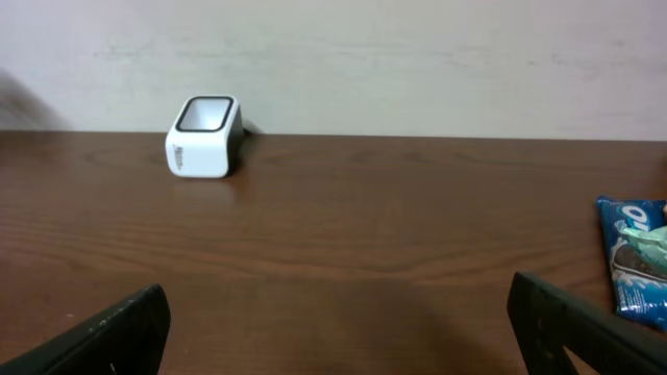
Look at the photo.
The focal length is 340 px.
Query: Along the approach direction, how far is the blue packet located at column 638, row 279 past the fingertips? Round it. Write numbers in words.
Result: Sixteen centimetres
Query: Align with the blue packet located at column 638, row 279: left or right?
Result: Right
